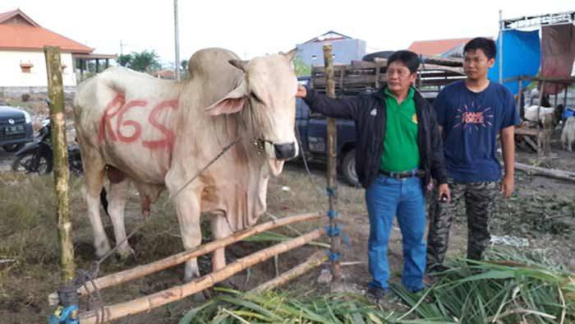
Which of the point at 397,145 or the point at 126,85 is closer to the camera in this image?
the point at 397,145

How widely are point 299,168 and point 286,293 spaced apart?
19.2 ft

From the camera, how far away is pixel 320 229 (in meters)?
3.45

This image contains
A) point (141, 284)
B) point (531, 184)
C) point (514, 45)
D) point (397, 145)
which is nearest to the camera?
point (397, 145)

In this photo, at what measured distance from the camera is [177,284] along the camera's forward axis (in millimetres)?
3559

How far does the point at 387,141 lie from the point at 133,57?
125ft

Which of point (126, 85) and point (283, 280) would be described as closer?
point (283, 280)

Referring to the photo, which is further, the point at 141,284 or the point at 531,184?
the point at 531,184

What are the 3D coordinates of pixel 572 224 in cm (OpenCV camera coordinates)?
(291, 64, 477)

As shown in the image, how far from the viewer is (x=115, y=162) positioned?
12.2 ft

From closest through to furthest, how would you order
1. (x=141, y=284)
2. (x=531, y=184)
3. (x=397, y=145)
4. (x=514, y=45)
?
(x=397, y=145)
(x=141, y=284)
(x=531, y=184)
(x=514, y=45)

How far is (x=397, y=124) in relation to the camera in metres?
2.80

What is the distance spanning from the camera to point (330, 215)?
3287mm

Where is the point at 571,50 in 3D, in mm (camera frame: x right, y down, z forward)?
(6064, -2378, 9969)

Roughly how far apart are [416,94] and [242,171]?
3.99ft

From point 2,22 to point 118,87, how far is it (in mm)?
27413

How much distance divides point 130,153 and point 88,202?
3.09ft

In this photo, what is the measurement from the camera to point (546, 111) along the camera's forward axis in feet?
36.2

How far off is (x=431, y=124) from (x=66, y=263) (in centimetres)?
212

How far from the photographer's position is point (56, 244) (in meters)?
3.96

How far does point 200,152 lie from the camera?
9.99ft

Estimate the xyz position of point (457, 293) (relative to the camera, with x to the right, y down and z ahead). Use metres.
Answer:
(1.05, 0.81, 2.88)

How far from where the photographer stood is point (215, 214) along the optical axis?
3.31 m
